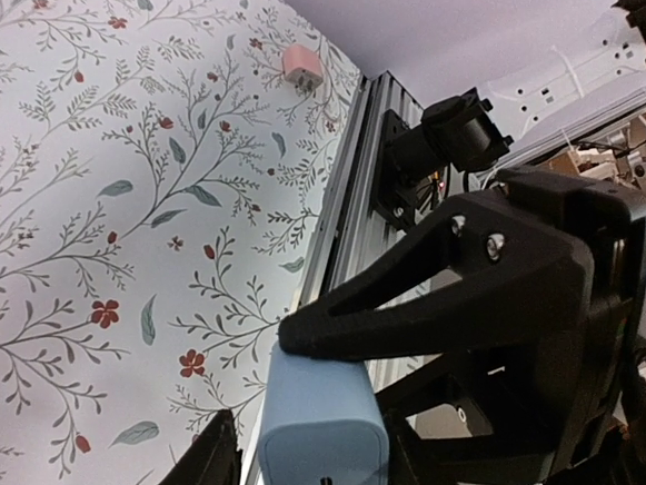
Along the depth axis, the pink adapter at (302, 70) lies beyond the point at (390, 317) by 11.6 inches.
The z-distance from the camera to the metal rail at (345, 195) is 15.4 inches.
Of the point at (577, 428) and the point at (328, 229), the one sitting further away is the point at (328, 229).
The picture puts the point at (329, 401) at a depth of 3.0 inches.
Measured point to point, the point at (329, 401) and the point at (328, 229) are 11.1 inches apart.
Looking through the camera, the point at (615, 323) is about 3.2 inches away.
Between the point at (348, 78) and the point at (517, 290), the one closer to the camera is the point at (517, 290).
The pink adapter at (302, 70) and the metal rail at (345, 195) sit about 5.7 inches from each other.
